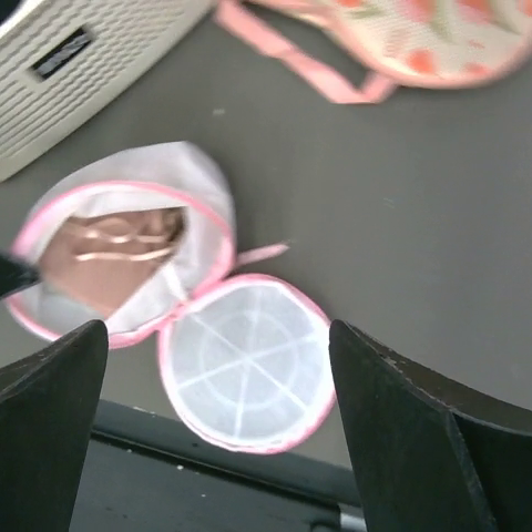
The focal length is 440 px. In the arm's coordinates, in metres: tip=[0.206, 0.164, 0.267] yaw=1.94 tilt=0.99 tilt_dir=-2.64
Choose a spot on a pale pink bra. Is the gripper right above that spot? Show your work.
Pale pink bra: pixel (417, 43)
Going straight down, the gripper lands at: (275, 319)
Offset right in the image ≈ 0.121 m
Offset up in the image ≈ 0.221 m
Image right, in the arm's axes = (cos(yaw), sin(yaw)) = (cos(1.94), sin(1.94)) = (-0.361, 0.933)
Image up, in the arm's axes = (-sin(yaw), cos(yaw)) = (-0.933, -0.361)
Move = offset right × image right + offset up × image up = 0.121 × (-0.361, 0.933) + 0.221 × (-0.933, -0.361) = (-0.250, 0.033) m
Target = tip + move = (0.206, 0.164) + (-0.250, 0.033) = (-0.044, 0.197) m
Distance to move = √((-0.250)² + 0.033²) = 0.252 m
Lined up (within 0.02 m)? 0.252 ≥ 0.02, so no
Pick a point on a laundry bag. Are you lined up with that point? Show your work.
Laundry bag: pixel (129, 241)
Going straight down, the gripper lands at: (275, 319)
Offset right in the image ≈ -0.116 m
Offset up in the image ≈ 0.065 m
Image right, in the arm's axes = (cos(yaw), sin(yaw)) = (cos(1.94), sin(1.94)) = (-0.361, 0.933)
Image up, in the arm's axes = (-sin(yaw), cos(yaw)) = (-0.933, -0.361)
Move = offset right × image right + offset up × image up = -0.116 × (-0.361, 0.933) + 0.065 × (-0.933, -0.361) = (-0.019, -0.132) m
Target = tip + move = (0.206, 0.164) + (-0.019, -0.132) = (0.187, 0.032) m
Distance to move = √((-0.019)² + (-0.132)²) = 0.133 m
Lined up (within 0.02 m)? 0.133 ≥ 0.02, so no
